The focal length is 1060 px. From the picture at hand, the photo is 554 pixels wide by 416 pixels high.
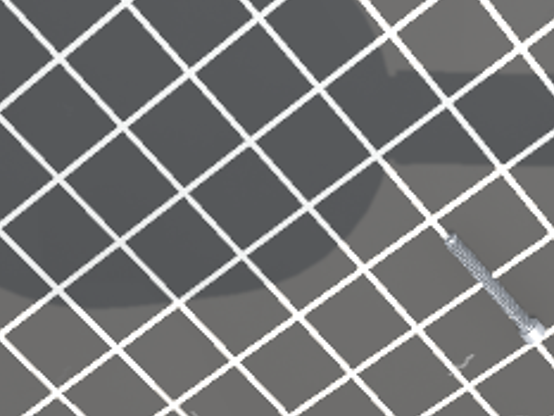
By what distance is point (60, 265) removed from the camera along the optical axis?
0.219 m

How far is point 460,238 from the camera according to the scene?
0.674 ft

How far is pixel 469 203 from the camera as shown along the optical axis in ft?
0.663

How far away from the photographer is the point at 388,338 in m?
0.216

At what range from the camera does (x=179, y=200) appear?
0.210 m

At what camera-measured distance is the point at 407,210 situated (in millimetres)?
204

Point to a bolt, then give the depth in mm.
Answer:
(495, 291), 205 mm

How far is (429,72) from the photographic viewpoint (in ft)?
0.633
